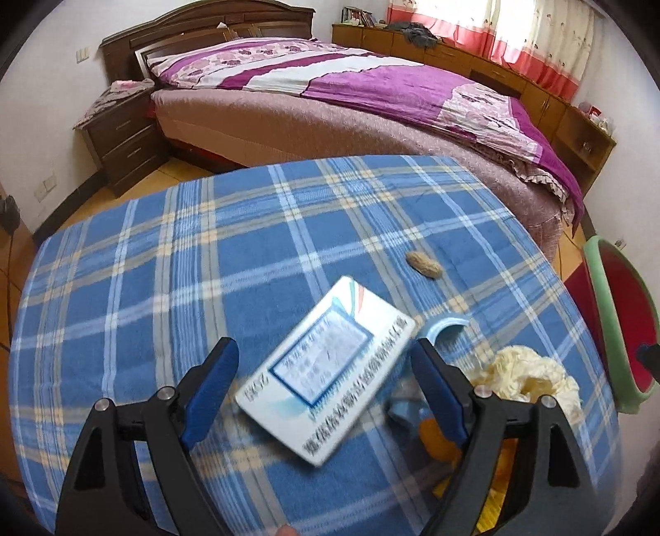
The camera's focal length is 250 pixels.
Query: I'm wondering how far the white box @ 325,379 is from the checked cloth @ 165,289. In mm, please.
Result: I'd say 122 mm.
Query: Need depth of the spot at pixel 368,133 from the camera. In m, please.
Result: Its depth is about 0.58 m.
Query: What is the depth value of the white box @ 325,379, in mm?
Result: Somewhere near 108 mm.
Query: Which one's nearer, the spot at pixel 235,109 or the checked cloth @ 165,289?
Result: The checked cloth @ 165,289.
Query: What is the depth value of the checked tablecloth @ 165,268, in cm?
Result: Looks like 16 cm.
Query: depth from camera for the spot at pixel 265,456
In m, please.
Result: Roughly 0.10 m.
